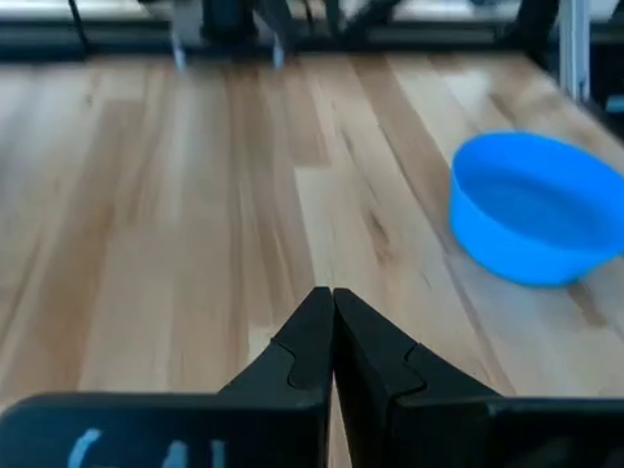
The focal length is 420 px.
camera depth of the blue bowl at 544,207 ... 0.318 meters
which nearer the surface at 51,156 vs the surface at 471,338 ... the surface at 471,338
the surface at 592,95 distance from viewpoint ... 0.455 meters
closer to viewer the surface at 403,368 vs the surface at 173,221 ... the surface at 403,368
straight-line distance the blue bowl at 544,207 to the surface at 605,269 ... 0.059 meters
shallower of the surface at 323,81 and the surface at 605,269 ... the surface at 605,269
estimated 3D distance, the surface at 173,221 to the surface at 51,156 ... 0.129 meters
